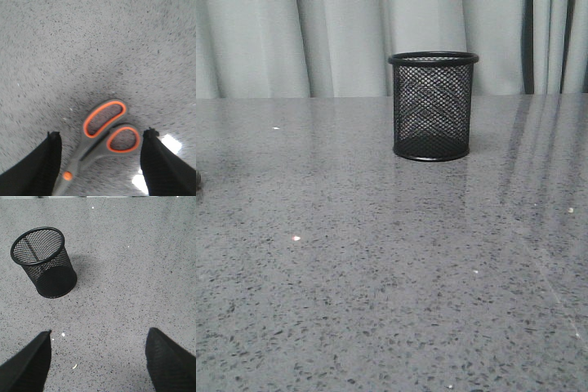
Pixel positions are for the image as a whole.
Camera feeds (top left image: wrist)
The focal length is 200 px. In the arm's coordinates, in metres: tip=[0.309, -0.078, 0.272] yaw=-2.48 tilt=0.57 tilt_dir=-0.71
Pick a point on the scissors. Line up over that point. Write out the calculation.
Scissors: at (104, 133)
Where the gripper would land: (112, 138)
Gap right in the picture ≈ -0.011 m
Gap up in the picture ≈ 0.006 m
Picture right, in the arm's axes = (cos(yaw), sin(yaw)) = (cos(-2.48), sin(-2.48)) = (-0.789, -0.614)
Picture up, in the arm's axes = (-sin(yaw), cos(yaw)) = (0.614, -0.789)
Move = gap right × picture right + gap up × picture up = -0.011 × (-0.789, -0.614) + 0.006 × (0.614, -0.789) = (0.012, 0.002) m
Goal = tip + move = (0.309, -0.078) + (0.012, 0.002) = (0.321, -0.076) m
Length of the move = √(0.012² + 0.002²) = 0.012 m
Lined up before moving (within 0.02 m)? 0.012 < 0.02, so yes
